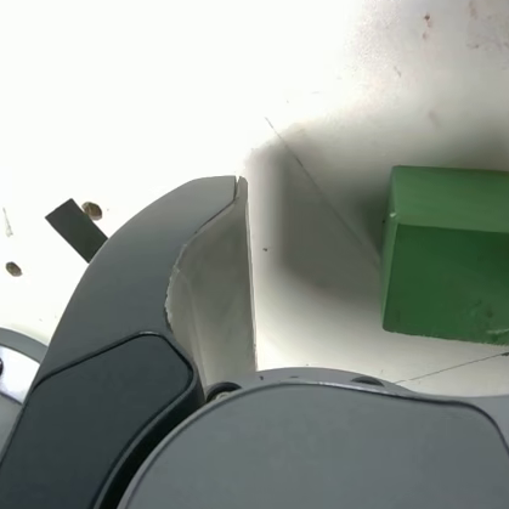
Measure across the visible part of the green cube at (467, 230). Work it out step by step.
Actual size ≈ 5.5 cm
Opposite edges: (456, 339), (474, 169)
Apparent size = √((474 - 456)² + (339 - 169)²) = 171 px
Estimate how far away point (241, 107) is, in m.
0.17
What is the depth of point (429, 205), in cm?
13.7
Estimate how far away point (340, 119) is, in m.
0.16
